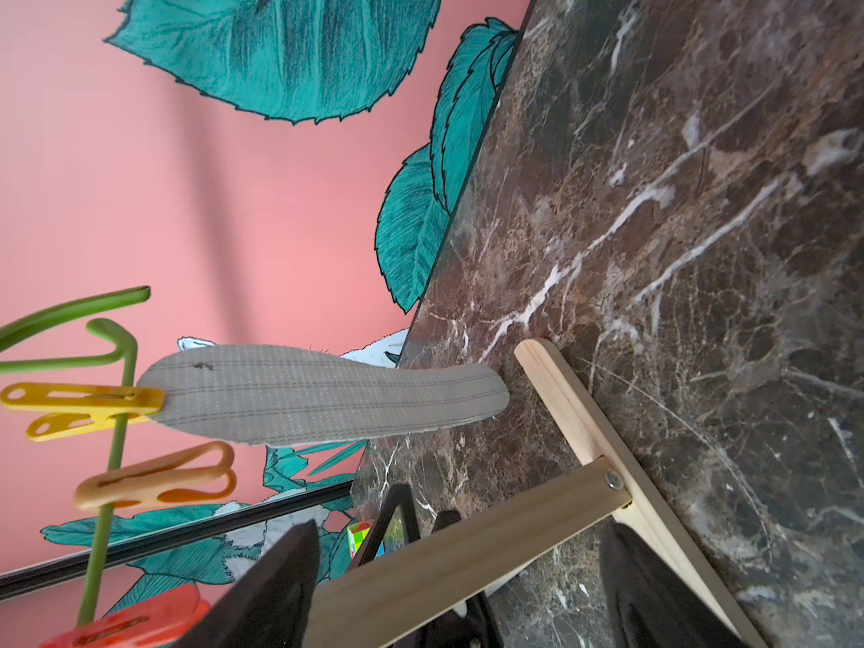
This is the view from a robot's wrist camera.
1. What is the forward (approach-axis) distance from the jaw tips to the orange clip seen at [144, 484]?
1.9 in
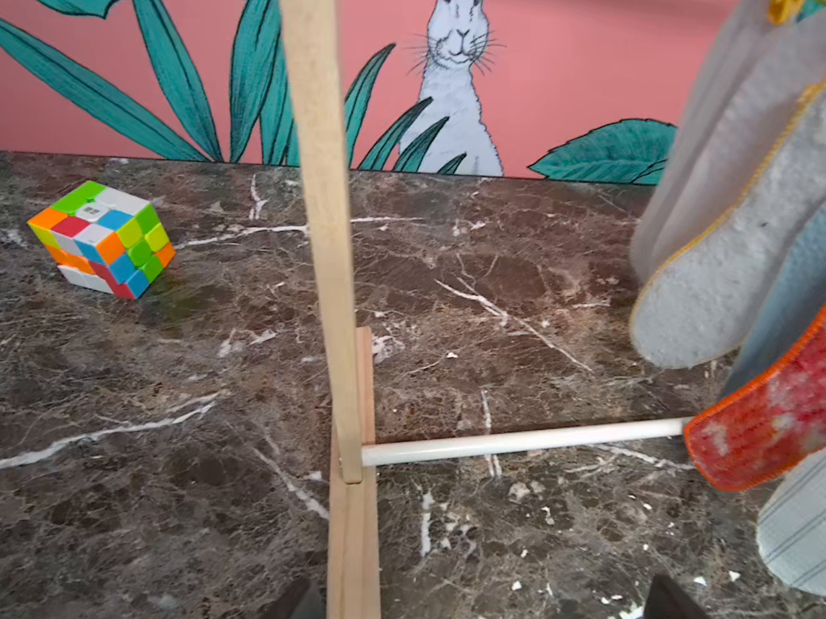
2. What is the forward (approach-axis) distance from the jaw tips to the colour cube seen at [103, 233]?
10.2 in
